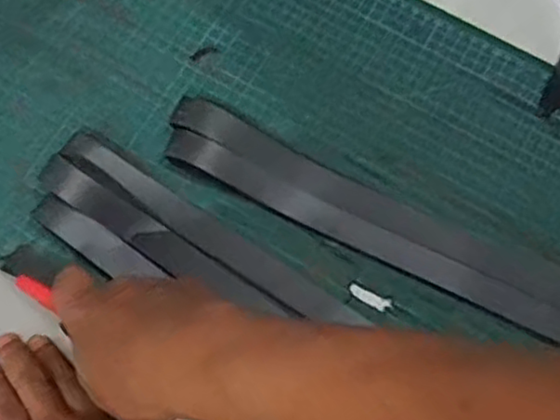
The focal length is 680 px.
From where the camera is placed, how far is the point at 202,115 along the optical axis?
0.474m

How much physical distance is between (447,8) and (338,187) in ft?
0.596

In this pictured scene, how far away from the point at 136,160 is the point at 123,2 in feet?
0.444

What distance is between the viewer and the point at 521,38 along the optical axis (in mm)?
551

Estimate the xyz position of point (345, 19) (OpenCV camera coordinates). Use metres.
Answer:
(0.051, -0.151, 0.542)

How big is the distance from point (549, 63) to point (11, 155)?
16.41 inches

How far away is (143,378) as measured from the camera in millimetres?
305

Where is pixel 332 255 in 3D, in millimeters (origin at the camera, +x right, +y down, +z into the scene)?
(35, 31, 481)

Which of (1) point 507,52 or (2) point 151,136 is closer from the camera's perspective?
(2) point 151,136

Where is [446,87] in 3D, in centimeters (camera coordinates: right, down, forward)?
(12.6, -9.4, 53.5)

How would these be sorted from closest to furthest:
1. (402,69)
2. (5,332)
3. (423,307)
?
(5,332) → (423,307) → (402,69)

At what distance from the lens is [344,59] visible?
1.748ft

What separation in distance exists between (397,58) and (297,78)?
8.1cm

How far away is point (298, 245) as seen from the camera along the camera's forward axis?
1.568 feet

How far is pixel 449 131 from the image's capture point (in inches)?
20.62

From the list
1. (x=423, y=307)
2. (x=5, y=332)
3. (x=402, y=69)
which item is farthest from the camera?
(x=402, y=69)

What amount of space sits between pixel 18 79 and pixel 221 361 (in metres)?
0.318

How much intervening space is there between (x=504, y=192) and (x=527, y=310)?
86 millimetres

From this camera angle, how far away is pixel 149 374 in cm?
30.3

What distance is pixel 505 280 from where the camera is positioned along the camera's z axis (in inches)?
19.23

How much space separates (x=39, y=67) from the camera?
0.499m

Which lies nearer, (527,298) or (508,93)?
(527,298)

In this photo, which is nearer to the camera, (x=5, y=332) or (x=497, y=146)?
(x=5, y=332)
